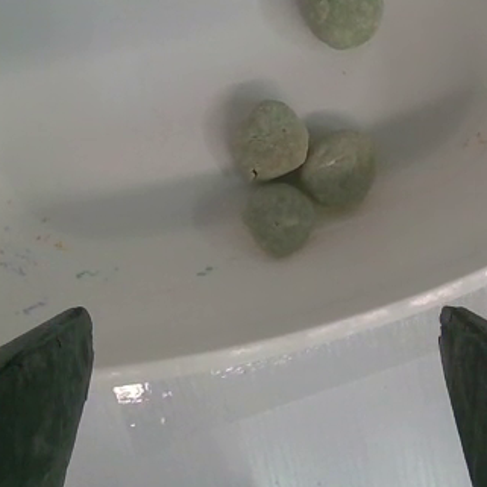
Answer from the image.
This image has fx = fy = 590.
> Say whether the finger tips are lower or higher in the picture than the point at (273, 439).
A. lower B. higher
B
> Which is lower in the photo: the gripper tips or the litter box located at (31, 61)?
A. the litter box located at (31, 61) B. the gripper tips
B
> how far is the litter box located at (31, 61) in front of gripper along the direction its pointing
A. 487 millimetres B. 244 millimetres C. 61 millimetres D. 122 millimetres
D
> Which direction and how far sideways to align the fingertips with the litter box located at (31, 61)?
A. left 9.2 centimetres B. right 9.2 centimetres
A
